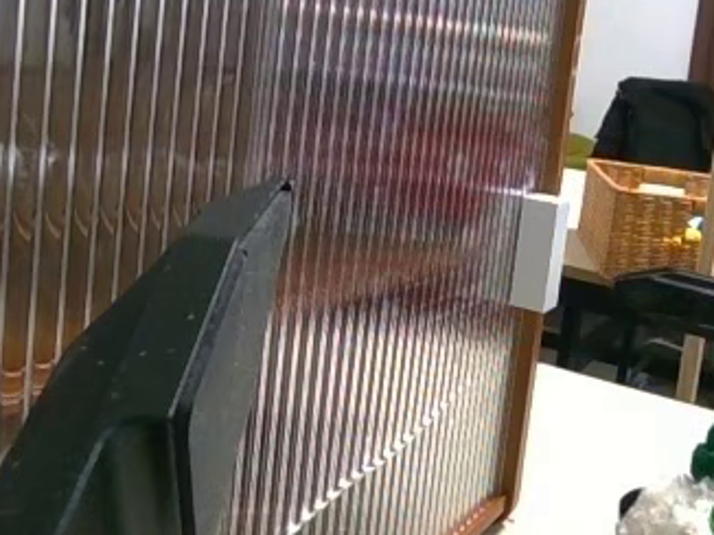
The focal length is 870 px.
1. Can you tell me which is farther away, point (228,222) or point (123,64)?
Point (123,64).
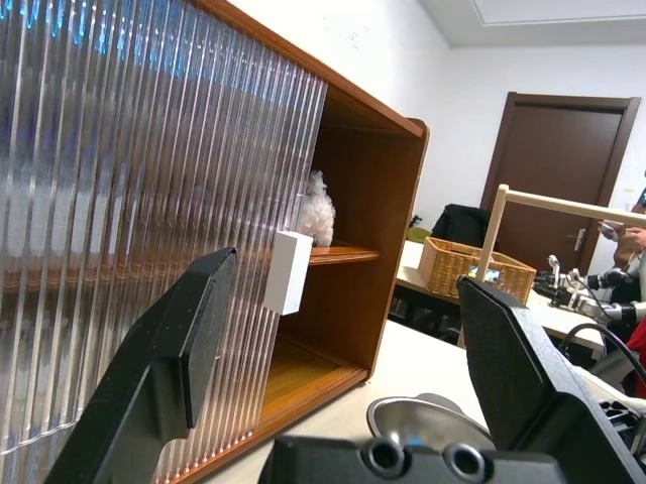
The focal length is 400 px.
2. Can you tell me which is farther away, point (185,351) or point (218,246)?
Point (218,246).
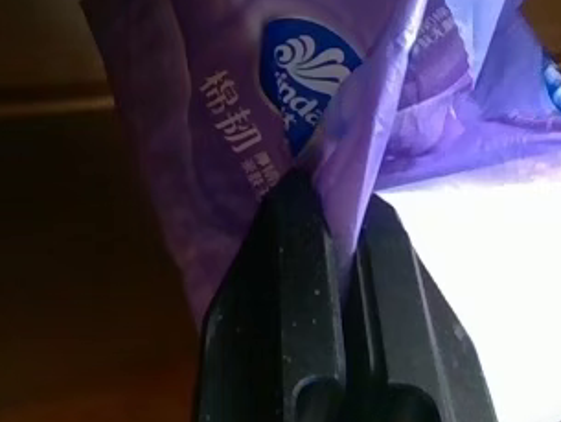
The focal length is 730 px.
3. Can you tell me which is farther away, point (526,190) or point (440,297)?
Point (526,190).
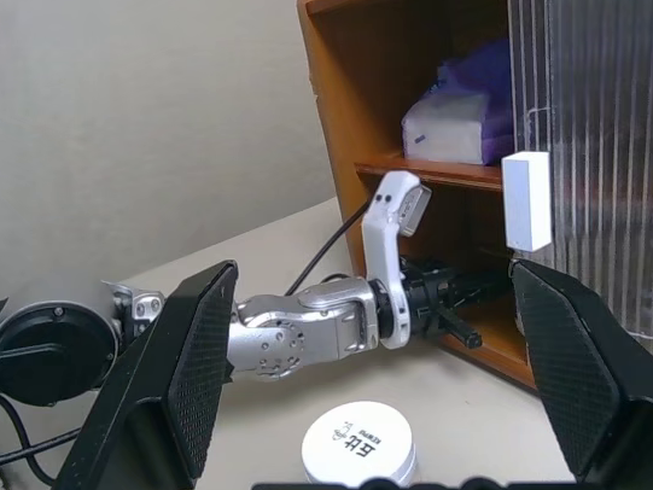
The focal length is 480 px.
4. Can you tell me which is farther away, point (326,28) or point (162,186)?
Point (162,186).
